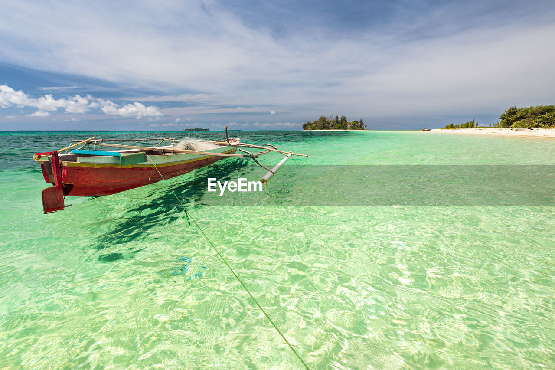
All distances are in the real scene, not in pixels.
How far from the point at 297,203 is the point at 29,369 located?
5.75 m

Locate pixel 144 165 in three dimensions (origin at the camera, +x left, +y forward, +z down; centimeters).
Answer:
(462, 732, -68)

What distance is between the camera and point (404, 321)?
2.65 meters

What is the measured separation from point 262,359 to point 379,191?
6921mm

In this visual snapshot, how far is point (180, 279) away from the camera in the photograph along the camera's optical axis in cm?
341

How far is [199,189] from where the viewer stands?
8555 mm

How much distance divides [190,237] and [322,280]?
304cm

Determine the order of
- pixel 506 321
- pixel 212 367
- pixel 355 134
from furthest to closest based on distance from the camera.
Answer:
pixel 355 134
pixel 506 321
pixel 212 367

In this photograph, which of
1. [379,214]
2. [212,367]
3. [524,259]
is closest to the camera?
[212,367]

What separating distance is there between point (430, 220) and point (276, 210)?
157 inches

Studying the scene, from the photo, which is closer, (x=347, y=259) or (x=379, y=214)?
(x=347, y=259)

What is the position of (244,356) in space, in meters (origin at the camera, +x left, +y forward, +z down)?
(0.36, 2.30, 1.87)

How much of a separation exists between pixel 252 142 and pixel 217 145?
70.2ft

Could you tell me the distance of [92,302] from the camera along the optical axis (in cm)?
299

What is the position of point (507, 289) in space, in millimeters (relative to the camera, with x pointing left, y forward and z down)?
(-3351, 3068, 1522)

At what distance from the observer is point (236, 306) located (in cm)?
295

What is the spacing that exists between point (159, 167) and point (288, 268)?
6522 millimetres

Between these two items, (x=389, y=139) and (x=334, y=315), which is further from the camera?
(x=389, y=139)

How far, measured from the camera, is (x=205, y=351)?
235 cm

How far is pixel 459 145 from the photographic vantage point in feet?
79.8

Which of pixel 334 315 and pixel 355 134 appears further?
pixel 355 134

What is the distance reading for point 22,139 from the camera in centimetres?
3597

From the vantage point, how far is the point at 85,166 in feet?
19.5
